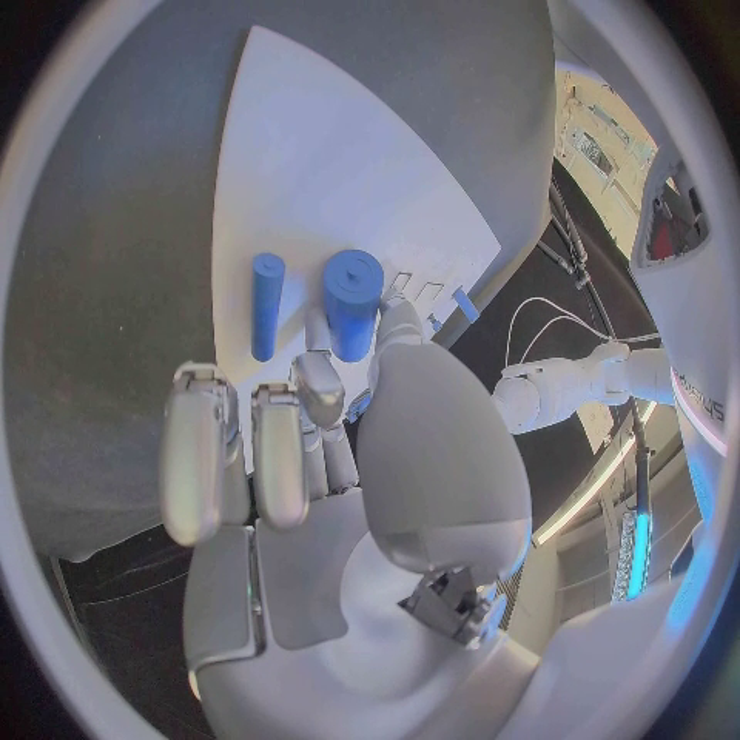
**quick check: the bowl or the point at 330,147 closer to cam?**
Bowl not found

**What's the distance to the point at 207,241 from the camera position?**
6.3 centimetres

**What is the depth value of the thinner blue peg?**
8.4 centimetres

**Based on this photo, what's the distance between the point at 528,375 and the point at 275,193?**
45.7 centimetres

